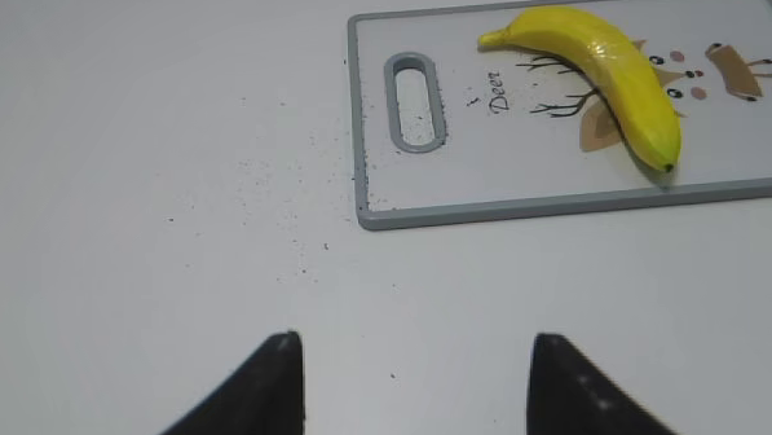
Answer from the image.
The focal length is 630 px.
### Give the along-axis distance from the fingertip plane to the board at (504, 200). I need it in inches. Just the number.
12

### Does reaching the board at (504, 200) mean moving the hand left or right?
right

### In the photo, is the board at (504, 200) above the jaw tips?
yes

